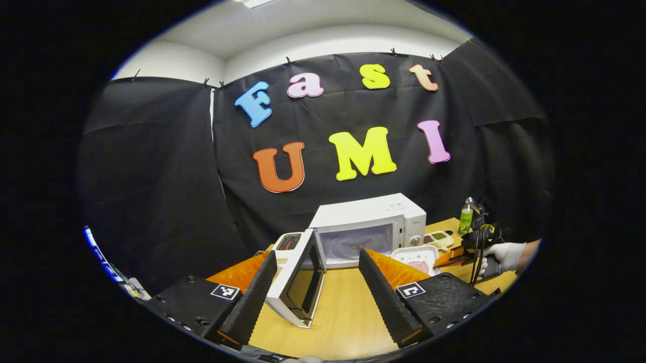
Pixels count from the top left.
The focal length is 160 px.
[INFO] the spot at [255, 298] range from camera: 0.07 m
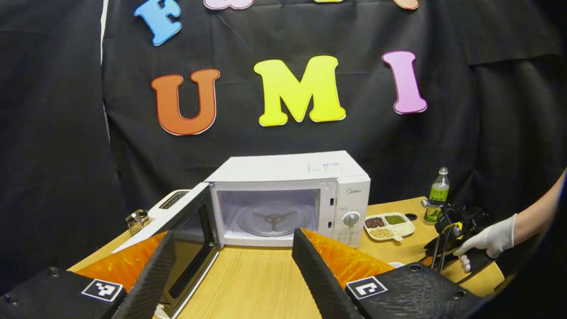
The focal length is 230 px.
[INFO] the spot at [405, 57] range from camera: 0.81 m
